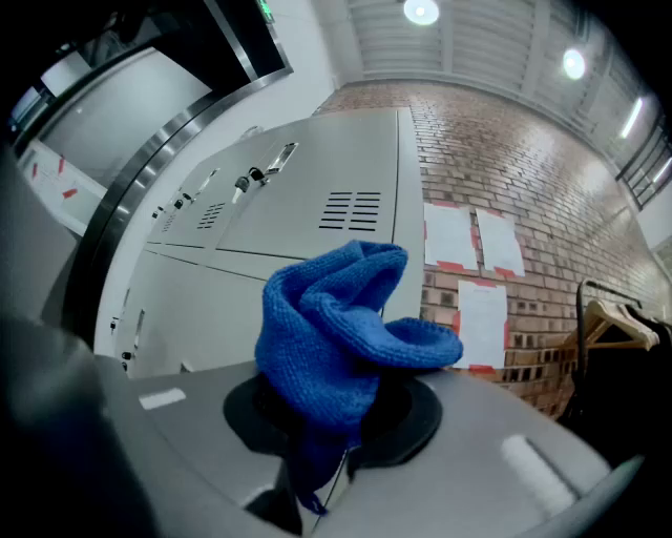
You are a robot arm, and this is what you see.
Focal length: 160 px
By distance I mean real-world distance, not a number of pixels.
how far is it the spot at x=313, y=340 to the spot at x=412, y=298
96 millimetres

Is the spot at x=313, y=340 nearer the camera than the spot at x=412, y=298 is?
Yes

please estimate depth for the spot at x=273, y=327
63 millimetres

Please report the distance between the lens and the spot at x=218, y=171.
371 millimetres

What's the range from the camera to the spot at x=417, y=170?
184 millimetres

Does the camera see the spot at x=387, y=141 at a greater distance than the spot at x=258, y=295?
Yes

